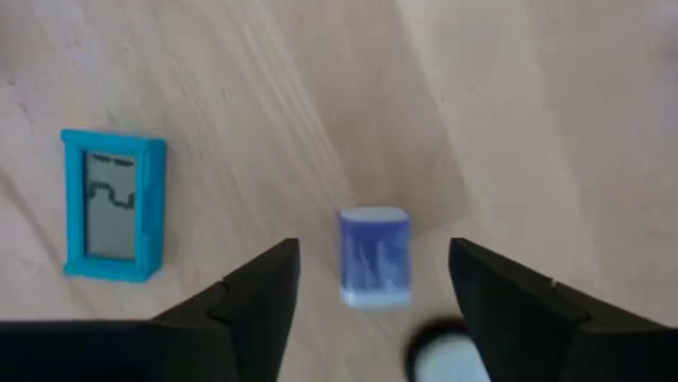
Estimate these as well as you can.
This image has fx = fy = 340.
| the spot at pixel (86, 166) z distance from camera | 5.5 inches |
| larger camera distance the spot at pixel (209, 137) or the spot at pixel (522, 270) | the spot at pixel (209, 137) |
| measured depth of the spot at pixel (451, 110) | 5.7 inches |
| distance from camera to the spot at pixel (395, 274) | 5.2 inches |
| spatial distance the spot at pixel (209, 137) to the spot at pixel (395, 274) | 3.8 inches |
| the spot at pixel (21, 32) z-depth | 5.4 inches |
